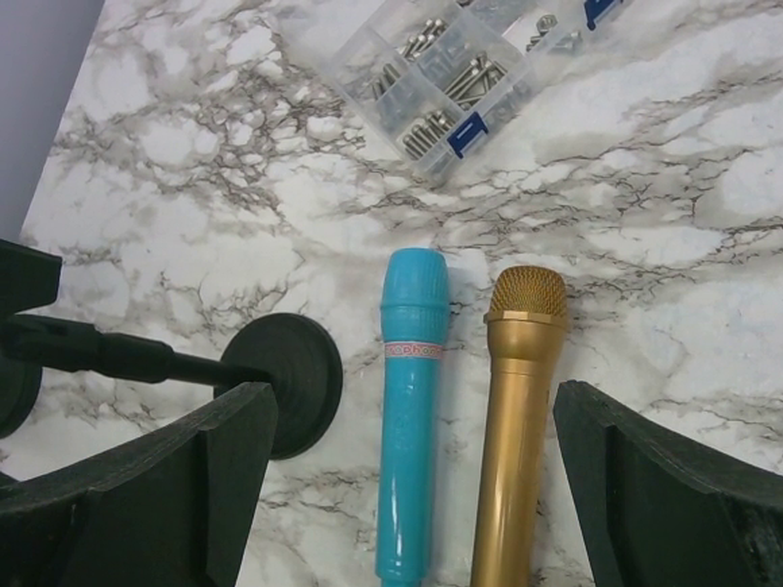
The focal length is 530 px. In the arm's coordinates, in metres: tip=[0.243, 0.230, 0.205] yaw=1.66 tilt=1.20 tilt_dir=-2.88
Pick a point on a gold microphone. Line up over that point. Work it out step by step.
Gold microphone: pixel (527, 317)
Going straight down, the gripper lands at: (541, 439)
Error right in the picture ≈ 0.002 m
Error up in the picture ≈ 0.063 m
Picture right, in the arm's axes = (cos(yaw), sin(yaw)) = (cos(1.66), sin(1.66)) = (-0.089, 0.996)
Picture up, in the arm's axes = (-sin(yaw), cos(yaw)) = (-0.996, -0.089)
Move = error right × picture right + error up × picture up = 0.002 × (-0.089, 0.996) + 0.063 × (-0.996, -0.089) = (-0.063, -0.004) m
New position = tip + move = (0.243, 0.230) + (-0.063, -0.004) = (0.180, 0.226) m
Distance to move = √((-0.063)² + (-0.004)²) = 0.063 m
Lined up already (within 0.02 m)? 0.063 ≥ 0.02, so no
